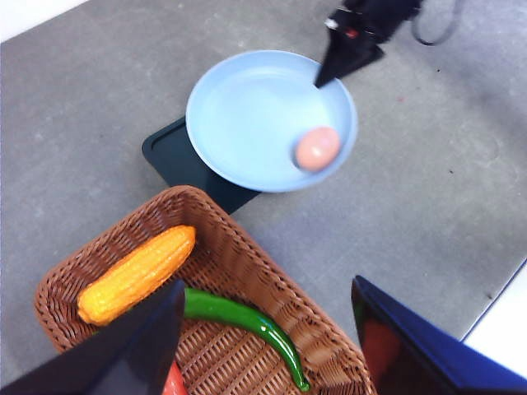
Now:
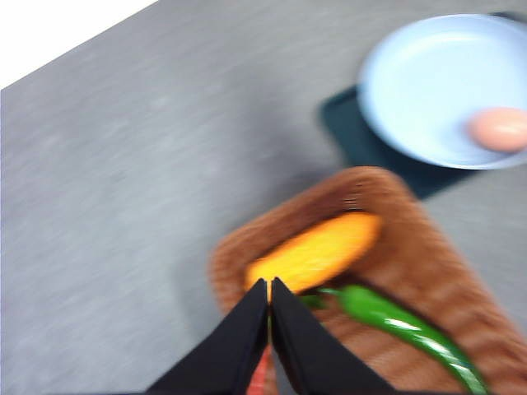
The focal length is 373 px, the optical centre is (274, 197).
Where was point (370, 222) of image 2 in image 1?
[187, 233]
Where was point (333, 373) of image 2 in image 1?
on the gripper
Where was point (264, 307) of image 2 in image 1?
on the gripper
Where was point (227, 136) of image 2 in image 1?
[53, 179]
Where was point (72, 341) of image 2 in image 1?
out of view
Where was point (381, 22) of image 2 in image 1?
[191, 70]
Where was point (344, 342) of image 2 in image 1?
[177, 344]
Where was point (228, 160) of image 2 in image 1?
[55, 202]
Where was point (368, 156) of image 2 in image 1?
[189, 181]
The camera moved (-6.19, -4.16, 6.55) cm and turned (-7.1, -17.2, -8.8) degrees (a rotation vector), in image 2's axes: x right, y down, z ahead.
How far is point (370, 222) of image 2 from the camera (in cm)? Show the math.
Same point in image 1: (187, 233)
Lens distortion: small
With the camera's turn undone = (187, 233) rotated by (7.1, 17.2, 8.8) degrees = (300, 181)
Disparity in x = 300 - 370 = -70 px
Pixels from centre = 300 - 274 = 26 px
Depth = (focal length * move right - pixels from centre * move ahead) / disparity = (373 * (-6.19) - 26 * 6.55) / (-70) = (-2308.87 - 170.3) / (-70) = -2479.17 / (-70) = 35.4 cm
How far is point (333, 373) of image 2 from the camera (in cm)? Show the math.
Same point in image 1: it moves with the camera, so can't triangulate
Depth by eye ≈ 7.4 cm
